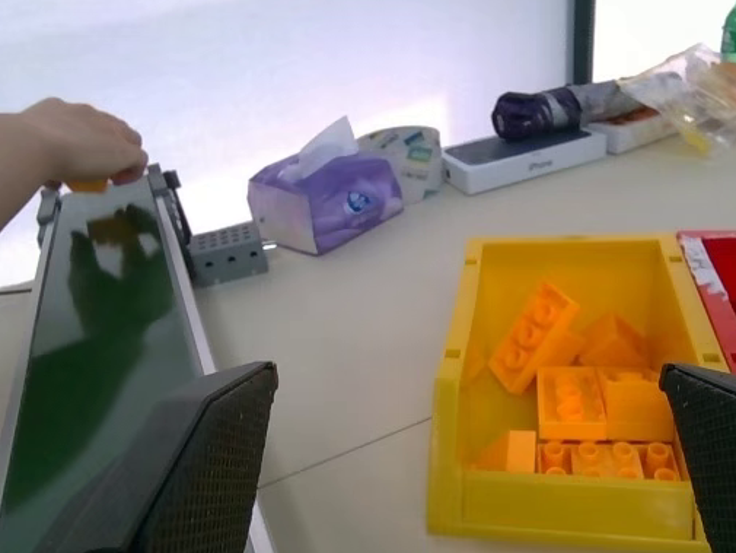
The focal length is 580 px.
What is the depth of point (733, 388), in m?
0.08
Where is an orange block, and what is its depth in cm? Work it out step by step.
Location: (538, 342)
Edges: (506, 389), (572, 300)
Size in pixels = √((572 - 506)² + (389 - 300)²) = 111 px
True size ≈ 6.4 cm
Distance = focal length × true size / size in pixels = 580 × 6.4 / 111 = 33.4 cm
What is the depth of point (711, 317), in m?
0.27
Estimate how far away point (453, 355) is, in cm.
26.6
